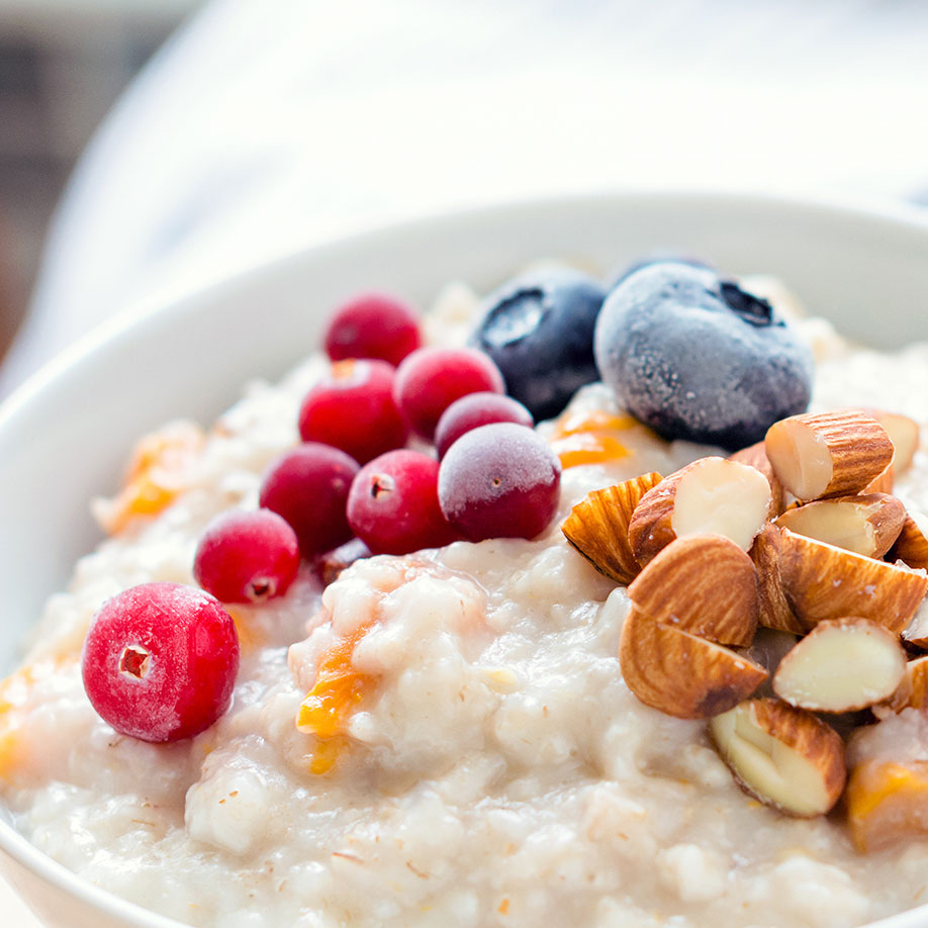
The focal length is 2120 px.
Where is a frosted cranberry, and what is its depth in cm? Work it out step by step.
Position in the image: (160, 661)
Edge pixels: (117, 730), (204, 592)
Apparent size = sqrt((204 - 117)**2 + (730 - 592)**2) = 163 px
Real size ~ 1.1 cm
Distance from the camera = focal length * real size / apparent size = 2120 * 1.1 / 163 = 14.3 cm
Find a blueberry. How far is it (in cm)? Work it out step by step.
Position in the image: (699, 356)
Edge pixels: (601, 309), (806, 406)
Apparent size = sqrt((806 - 601)**2 + (406 - 309)**2) = 227 px
Real size ~ 1.7 cm
Distance from the camera = focal length * real size / apparent size = 2120 * 1.7 / 227 = 15.9 cm
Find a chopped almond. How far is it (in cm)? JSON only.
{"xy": [845, 583], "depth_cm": 13.8}
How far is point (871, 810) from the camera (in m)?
0.133
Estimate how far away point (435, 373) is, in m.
0.166
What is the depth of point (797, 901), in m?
0.130
